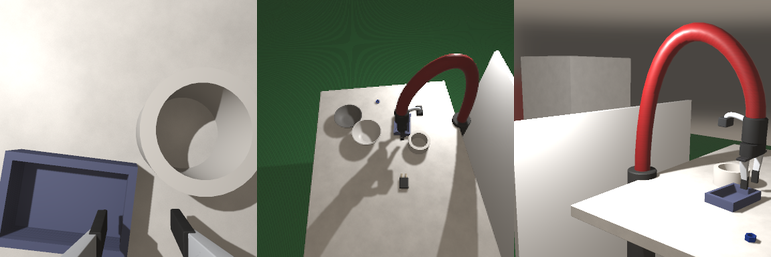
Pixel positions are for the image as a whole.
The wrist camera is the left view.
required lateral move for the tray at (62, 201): left
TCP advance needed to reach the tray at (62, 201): 2.3 centimetres
